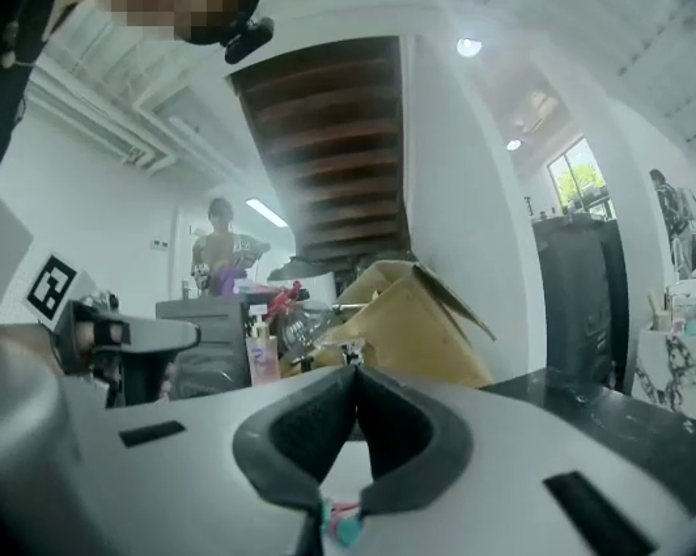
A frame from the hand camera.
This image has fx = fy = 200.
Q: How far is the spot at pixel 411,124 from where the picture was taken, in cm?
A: ~138.7 cm
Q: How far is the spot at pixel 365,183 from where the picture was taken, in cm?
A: ~179.9 cm
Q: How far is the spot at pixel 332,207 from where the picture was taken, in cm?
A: ~206.9 cm
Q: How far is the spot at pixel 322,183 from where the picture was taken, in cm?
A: ~184.4 cm
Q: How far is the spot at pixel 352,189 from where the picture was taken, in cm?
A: ~181.7 cm
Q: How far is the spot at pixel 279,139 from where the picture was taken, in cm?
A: ~145.2 cm
